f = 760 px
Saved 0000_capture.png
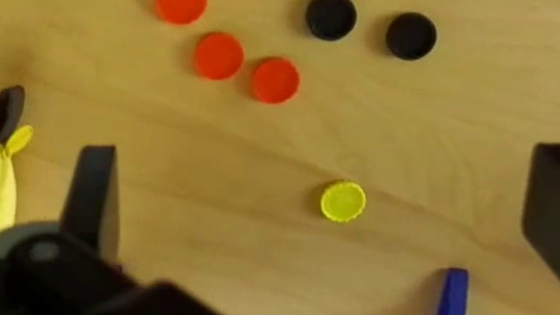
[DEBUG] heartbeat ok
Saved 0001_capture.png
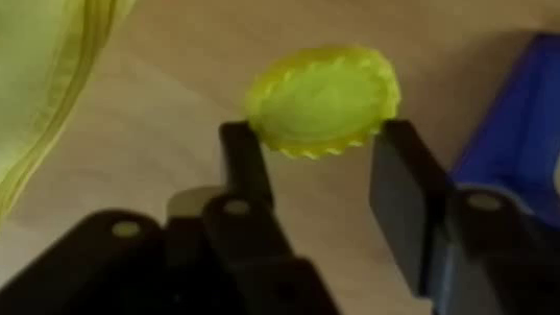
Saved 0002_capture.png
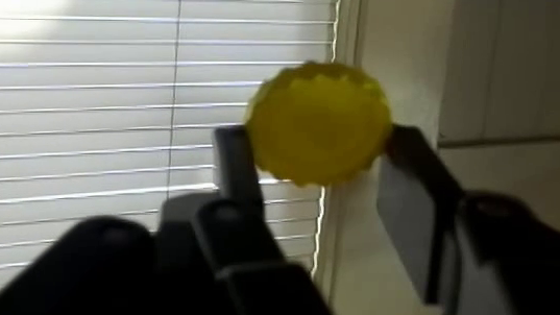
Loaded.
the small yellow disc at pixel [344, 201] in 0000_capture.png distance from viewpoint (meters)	0.56
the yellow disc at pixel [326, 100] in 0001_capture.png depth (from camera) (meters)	0.16
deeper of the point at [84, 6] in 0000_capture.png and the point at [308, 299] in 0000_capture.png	point at [308, 299] in 0000_capture.png
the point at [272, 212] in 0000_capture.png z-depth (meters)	0.56
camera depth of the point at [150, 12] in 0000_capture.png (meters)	0.47
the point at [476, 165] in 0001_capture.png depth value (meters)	0.24
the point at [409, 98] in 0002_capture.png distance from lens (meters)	0.84
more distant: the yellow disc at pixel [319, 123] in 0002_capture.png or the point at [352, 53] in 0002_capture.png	point at [352, 53] in 0002_capture.png
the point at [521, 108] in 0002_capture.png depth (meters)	0.92
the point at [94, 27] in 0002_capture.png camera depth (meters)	0.67
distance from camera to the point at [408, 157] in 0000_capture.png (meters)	0.55
